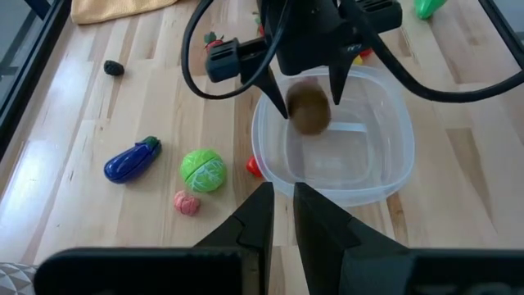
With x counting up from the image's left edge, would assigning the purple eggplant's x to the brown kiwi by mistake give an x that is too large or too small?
too small
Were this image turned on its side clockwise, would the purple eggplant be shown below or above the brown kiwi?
above
